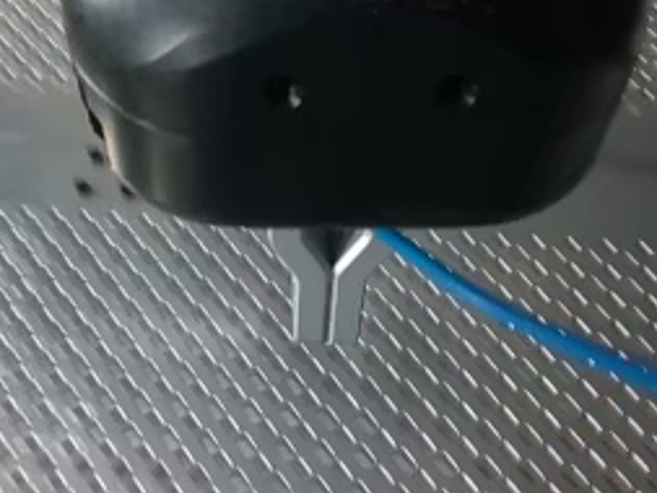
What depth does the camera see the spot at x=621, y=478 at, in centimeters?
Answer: 38.5 cm
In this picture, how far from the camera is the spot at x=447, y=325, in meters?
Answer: 0.442 m
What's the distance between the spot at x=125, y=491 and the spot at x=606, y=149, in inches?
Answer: 14.4 in
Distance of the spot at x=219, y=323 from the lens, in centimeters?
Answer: 44.3 cm
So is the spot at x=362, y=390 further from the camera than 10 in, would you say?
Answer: Yes
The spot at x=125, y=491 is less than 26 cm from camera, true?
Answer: No
